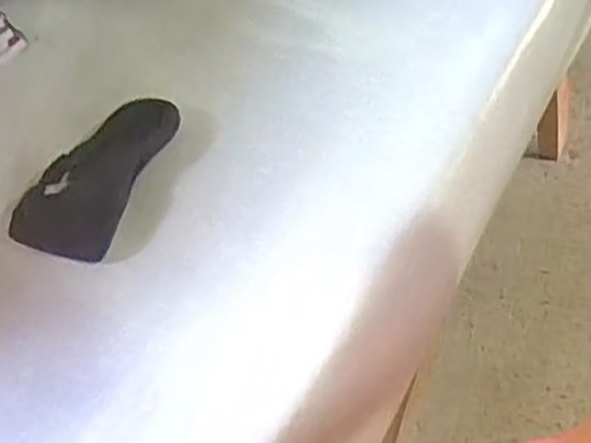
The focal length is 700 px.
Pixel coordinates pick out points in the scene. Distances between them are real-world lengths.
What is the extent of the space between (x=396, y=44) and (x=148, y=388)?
29.1cm

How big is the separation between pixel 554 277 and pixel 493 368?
0.228 m

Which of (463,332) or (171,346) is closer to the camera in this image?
(171,346)

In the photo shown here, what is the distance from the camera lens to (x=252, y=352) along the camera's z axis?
0.326 meters

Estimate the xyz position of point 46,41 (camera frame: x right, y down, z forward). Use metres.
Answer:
(-0.189, -0.137, 0.538)

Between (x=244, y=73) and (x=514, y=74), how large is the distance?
0.177 m

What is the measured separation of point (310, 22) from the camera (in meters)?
0.509

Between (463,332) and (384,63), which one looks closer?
(384,63)

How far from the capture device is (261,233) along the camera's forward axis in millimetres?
378

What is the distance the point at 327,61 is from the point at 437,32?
0.082 m

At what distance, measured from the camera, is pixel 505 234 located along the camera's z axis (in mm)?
1349

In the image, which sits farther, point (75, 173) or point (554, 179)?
point (554, 179)

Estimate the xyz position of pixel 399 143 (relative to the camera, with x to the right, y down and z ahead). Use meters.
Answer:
(0.061, -0.046, 0.407)

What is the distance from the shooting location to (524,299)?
1.249m

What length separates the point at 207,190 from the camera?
40.4 centimetres

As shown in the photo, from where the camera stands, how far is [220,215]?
392 mm

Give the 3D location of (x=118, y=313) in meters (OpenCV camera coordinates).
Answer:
(-0.088, 0.046, 0.353)

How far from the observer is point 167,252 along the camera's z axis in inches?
14.80

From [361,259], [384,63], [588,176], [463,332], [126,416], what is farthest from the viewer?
[588,176]

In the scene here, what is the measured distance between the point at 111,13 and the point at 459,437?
868 mm

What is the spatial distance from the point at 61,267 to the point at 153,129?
102 millimetres

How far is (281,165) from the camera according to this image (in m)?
0.415

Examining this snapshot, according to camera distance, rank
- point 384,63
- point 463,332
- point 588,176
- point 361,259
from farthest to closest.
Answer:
point 588,176
point 463,332
point 384,63
point 361,259
